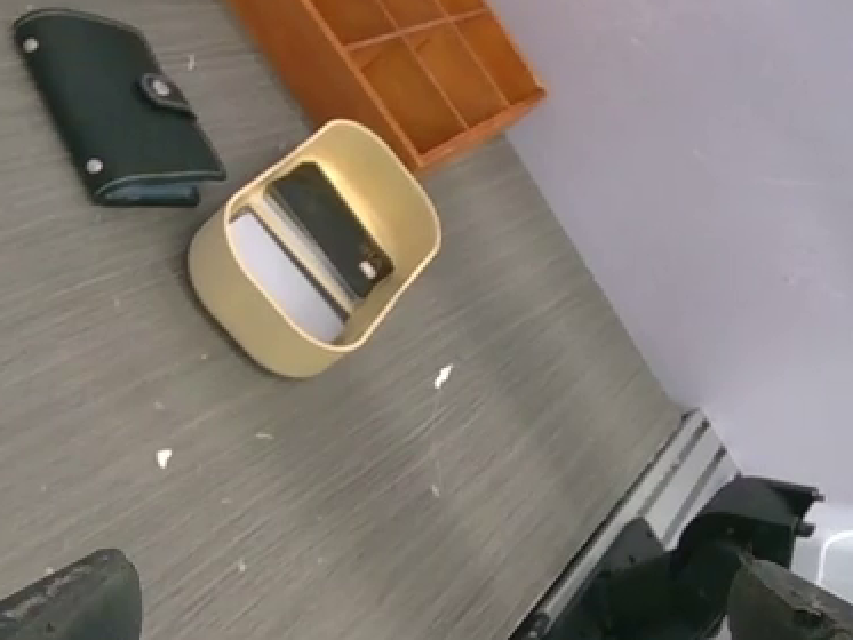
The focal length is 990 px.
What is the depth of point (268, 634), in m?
0.464
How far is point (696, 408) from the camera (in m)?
0.912
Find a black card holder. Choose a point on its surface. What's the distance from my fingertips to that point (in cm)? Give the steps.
Where the fingertips would meet: at (428, 561), depth ≈ 14.9 cm
Black card holder: at (145, 161), depth ≈ 49.9 cm
Forward = object depth − fingertip depth = 49.9 − 14.9 = 35.0 cm
Right of the fingertips ≈ -14.9 cm
Down from the fingertips ≈ -16.1 cm
Distance = √(forward² + right² + down²) = √(35.0² + (-14.9)² + (-16.1)²) = 41.3 cm
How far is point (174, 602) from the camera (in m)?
0.434
